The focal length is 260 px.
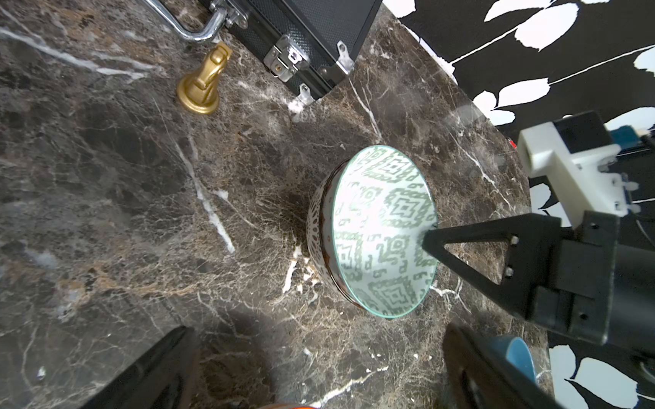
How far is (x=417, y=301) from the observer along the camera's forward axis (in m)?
0.20

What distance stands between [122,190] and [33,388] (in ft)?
0.32

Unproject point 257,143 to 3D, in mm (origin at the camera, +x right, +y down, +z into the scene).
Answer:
(-61, -49, 218)

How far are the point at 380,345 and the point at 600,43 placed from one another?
1.920 ft

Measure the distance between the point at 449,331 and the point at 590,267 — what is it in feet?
0.35

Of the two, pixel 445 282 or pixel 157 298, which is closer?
pixel 157 298

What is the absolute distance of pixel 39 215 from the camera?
0.13 meters

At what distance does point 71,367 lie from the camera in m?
0.13

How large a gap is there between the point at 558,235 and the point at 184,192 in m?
0.25

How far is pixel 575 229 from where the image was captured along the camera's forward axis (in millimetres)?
161

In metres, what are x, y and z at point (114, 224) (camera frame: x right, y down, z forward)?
(-0.128, 0.011, 0.151)

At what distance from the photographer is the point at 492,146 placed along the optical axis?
0.58 m

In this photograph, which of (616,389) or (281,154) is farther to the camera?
(616,389)

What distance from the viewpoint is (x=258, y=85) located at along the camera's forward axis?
0.23 m

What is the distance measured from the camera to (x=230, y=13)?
192 mm

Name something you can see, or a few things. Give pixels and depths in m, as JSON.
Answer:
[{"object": "small gold chess knight", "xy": [202, 85], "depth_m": 0.155}]

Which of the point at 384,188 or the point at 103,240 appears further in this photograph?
the point at 384,188

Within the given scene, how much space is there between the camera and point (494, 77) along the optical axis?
523 mm
